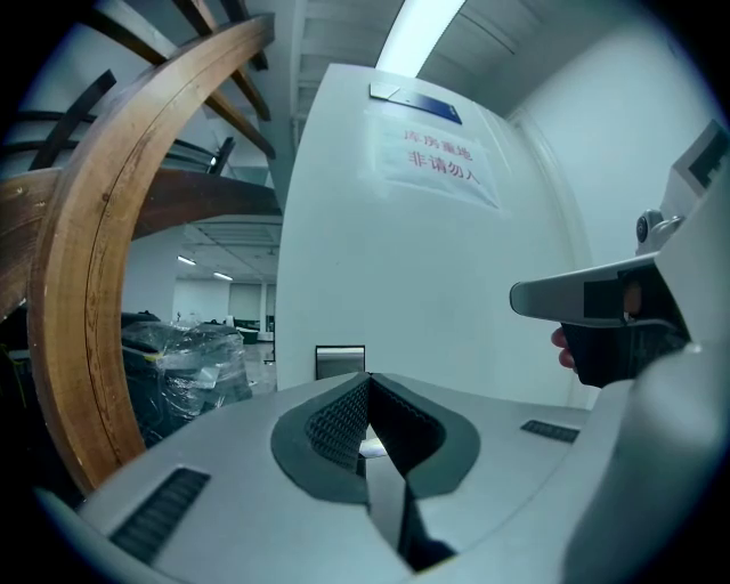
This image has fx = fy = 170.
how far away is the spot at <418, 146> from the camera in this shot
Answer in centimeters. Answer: 29.4 cm
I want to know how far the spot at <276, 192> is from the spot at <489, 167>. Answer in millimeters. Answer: 1725 mm
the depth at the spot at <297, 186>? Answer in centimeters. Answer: 23.9 cm
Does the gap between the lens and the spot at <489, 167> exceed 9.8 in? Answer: Yes
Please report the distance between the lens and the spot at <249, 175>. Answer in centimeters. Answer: 234.4 cm
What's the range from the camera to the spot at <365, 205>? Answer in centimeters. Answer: 25.7 cm
